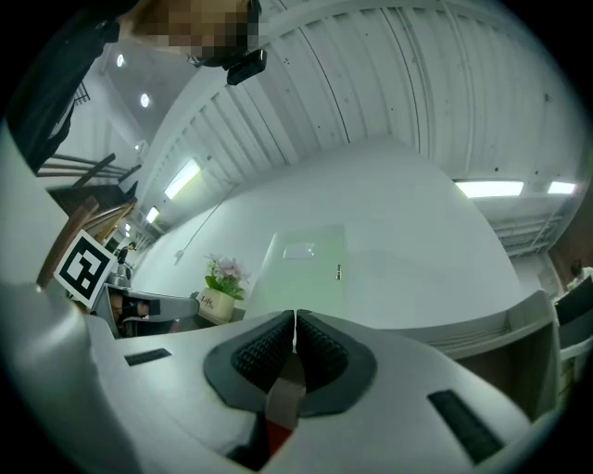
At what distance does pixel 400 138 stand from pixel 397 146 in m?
0.545

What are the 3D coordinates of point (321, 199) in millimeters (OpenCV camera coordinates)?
(131, -191, 723)

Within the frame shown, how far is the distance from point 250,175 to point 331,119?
3.979ft

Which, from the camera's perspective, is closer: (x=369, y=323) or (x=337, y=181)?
(x=369, y=323)

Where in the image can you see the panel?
[306,265]

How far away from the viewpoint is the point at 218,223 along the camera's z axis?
3.795 feet

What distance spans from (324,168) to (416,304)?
1.031m

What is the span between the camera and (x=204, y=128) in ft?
4.484

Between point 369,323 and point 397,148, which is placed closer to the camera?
point 369,323

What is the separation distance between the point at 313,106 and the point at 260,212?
1.204 meters

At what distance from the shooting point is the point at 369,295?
322 mm

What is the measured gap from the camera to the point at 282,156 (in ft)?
5.028

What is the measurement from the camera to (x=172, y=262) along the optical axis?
1.109 meters

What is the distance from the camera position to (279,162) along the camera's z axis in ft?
5.211

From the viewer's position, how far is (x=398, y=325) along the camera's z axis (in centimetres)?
24.0

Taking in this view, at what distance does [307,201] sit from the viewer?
77.1 centimetres

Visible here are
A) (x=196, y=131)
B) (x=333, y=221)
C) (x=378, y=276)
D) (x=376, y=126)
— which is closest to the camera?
(x=378, y=276)

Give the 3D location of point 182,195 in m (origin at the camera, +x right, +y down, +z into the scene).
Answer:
(-2.238, -0.780, 2.244)
